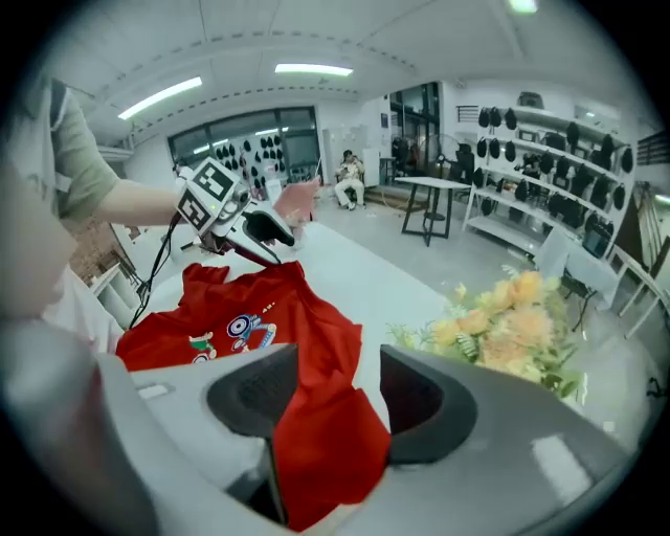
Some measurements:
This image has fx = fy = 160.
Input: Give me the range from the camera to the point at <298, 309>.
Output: 238 mm
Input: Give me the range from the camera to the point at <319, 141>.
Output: 3430 mm
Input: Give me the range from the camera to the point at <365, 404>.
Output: 131 mm
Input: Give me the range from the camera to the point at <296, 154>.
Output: 3507 mm
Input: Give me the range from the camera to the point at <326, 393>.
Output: 144 mm
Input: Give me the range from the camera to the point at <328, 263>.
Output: 342 mm
